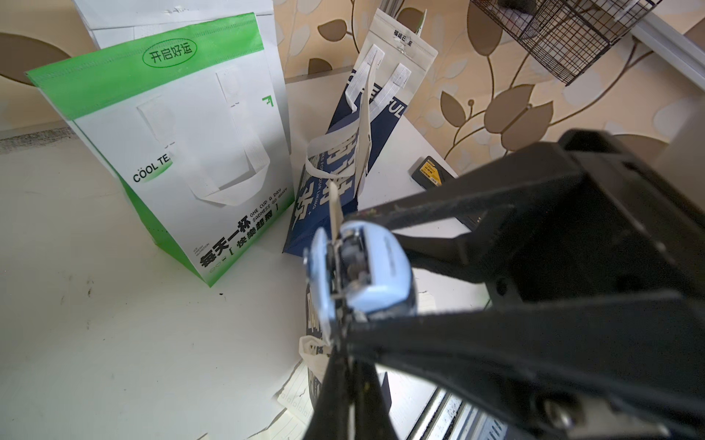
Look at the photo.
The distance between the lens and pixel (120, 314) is 321 millimeters.
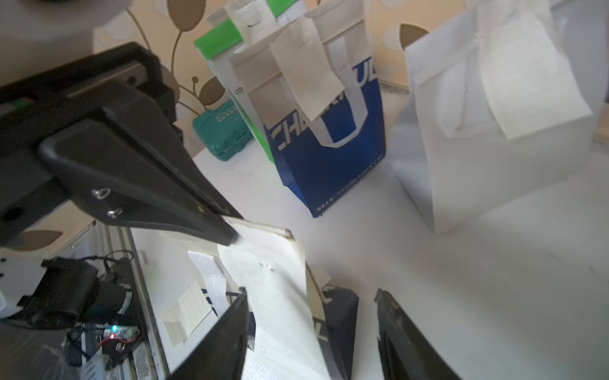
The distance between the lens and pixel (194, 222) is 125 millimeters.
